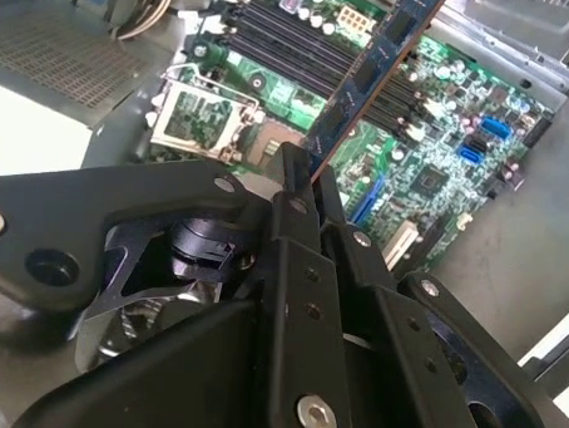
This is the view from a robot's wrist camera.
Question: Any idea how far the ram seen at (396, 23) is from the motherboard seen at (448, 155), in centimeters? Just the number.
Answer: 23.3

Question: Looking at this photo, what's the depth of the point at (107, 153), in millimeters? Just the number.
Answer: 267

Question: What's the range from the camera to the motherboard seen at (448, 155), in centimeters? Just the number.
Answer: 35.9

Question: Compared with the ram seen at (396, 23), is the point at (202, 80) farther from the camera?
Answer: yes

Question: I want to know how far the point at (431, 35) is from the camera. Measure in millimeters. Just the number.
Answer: 325

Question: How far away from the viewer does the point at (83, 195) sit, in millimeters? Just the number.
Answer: 86

